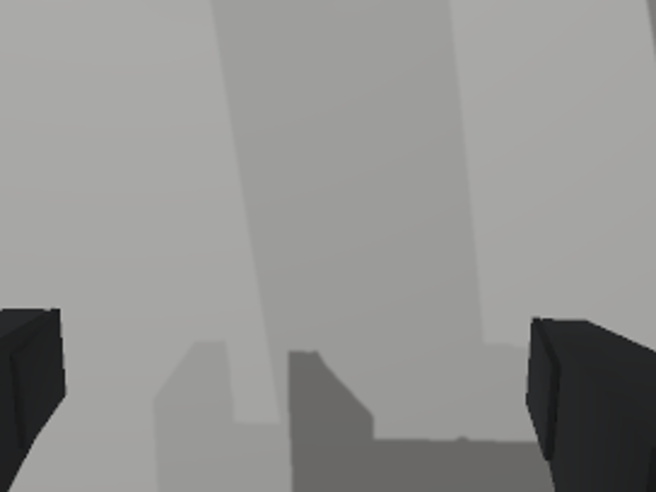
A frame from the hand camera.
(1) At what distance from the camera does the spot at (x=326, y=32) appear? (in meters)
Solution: Maybe 0.283 m.
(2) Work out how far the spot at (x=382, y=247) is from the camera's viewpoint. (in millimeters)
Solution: 302 mm from the camera.
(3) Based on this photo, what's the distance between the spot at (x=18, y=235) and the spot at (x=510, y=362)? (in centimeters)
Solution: Around 16.0 cm.
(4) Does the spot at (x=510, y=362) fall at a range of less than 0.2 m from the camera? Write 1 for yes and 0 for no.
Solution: 0
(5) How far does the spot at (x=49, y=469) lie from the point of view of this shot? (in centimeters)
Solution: About 32.9 cm from the camera.
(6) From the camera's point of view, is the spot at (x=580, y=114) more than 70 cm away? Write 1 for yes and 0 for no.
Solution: 0
